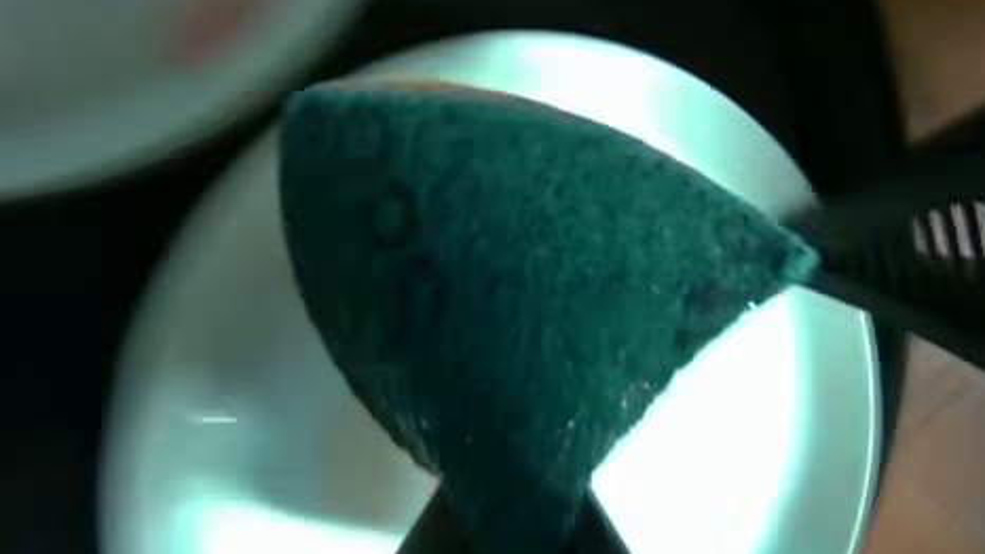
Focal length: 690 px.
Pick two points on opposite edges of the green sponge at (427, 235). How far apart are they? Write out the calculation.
True size ≈ 5.8 cm
Opposite edges: (286, 118), (643, 413)
Size in pixels = √((643 − 286)² + (413 − 118)²) = 463 px
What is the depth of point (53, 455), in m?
0.134
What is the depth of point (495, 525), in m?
0.073
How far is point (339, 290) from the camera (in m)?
0.084
